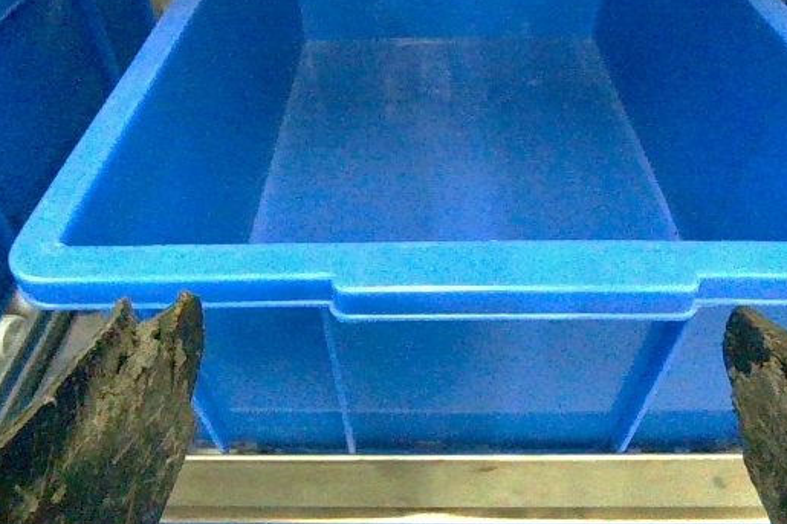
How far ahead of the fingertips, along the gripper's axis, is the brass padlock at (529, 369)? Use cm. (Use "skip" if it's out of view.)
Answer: skip
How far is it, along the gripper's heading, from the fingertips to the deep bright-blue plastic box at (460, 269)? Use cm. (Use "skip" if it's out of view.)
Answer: 8.0 centimetres.
